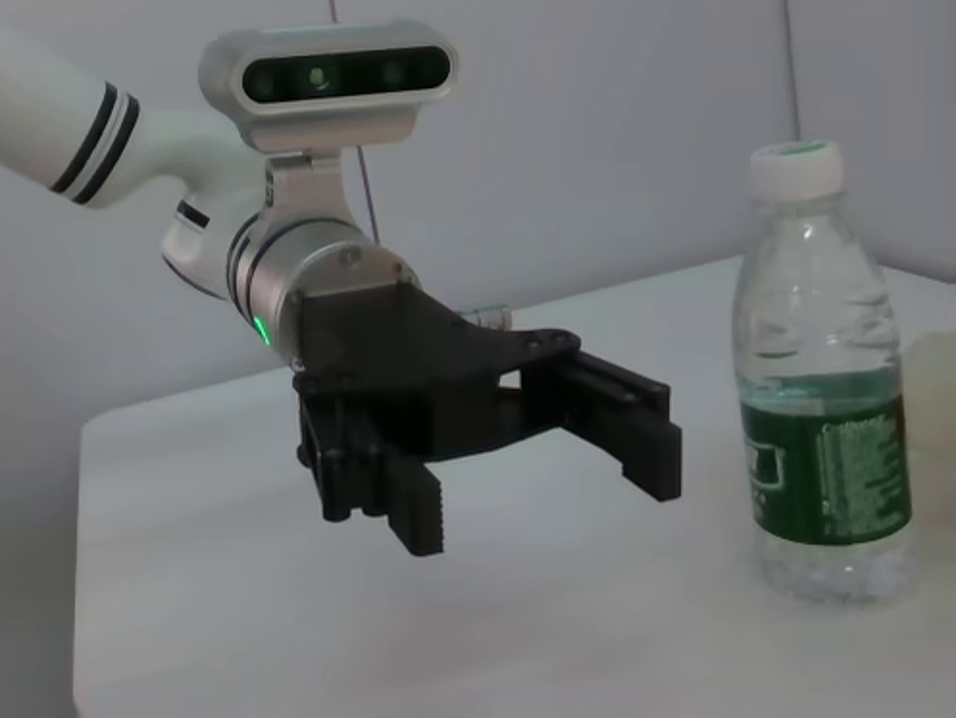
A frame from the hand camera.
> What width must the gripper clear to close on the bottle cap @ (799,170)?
Around 31 millimeters.
